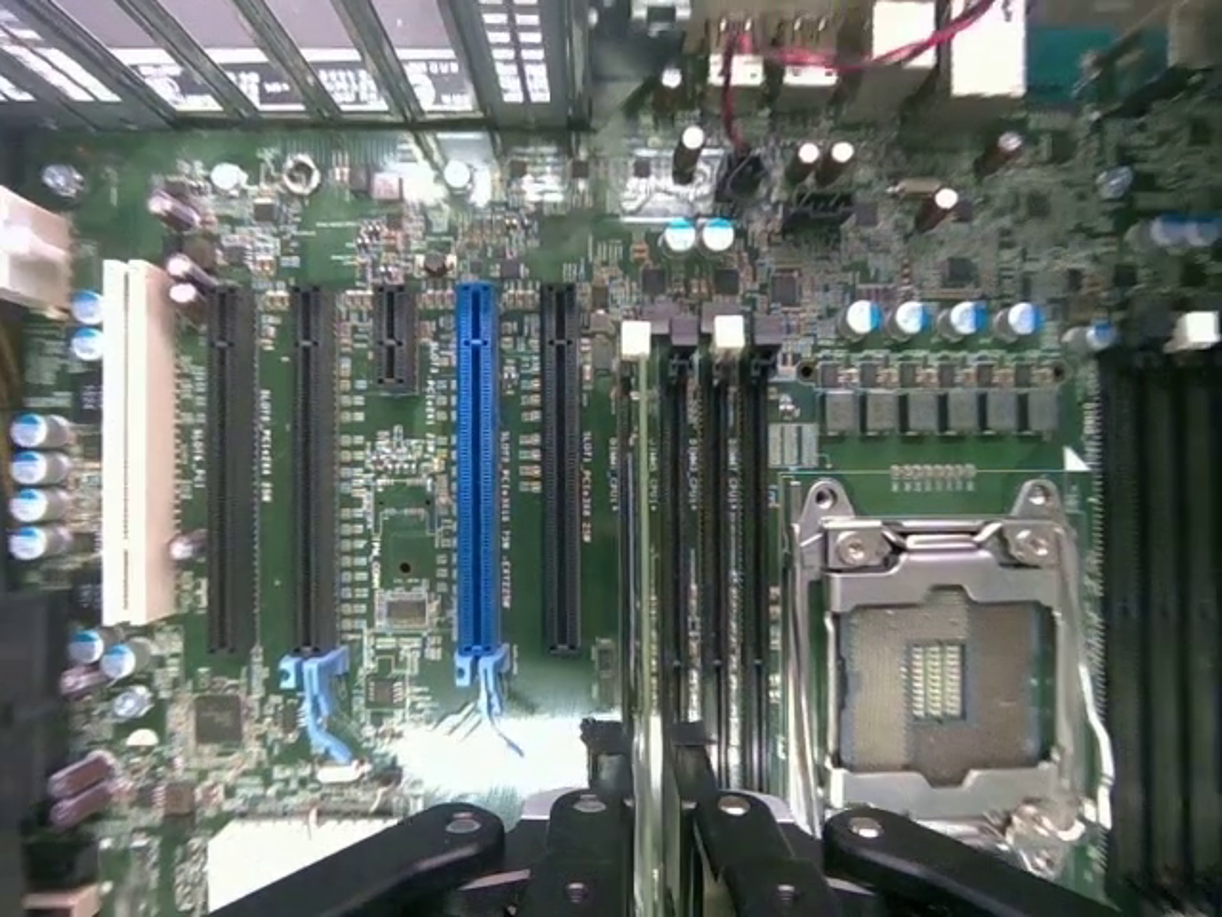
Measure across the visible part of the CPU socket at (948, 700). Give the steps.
Real size ≈ 7.6 cm
Edges: (948, 518), (948, 820)
Size in pixels = 820 - 518 = 302 px
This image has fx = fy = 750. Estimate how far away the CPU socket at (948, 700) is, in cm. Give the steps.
Distance from the camera = focal length * real size / size in pixels = 750 * 7.6 / 302 = 18.9 cm
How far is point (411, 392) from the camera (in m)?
0.189
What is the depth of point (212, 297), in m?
0.181
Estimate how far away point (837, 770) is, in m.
0.187
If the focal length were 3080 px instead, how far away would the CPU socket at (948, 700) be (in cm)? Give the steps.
Distance from the camera = focal length * real size / size in pixels = 3080 * 7.6 / 302 = 77.5 cm
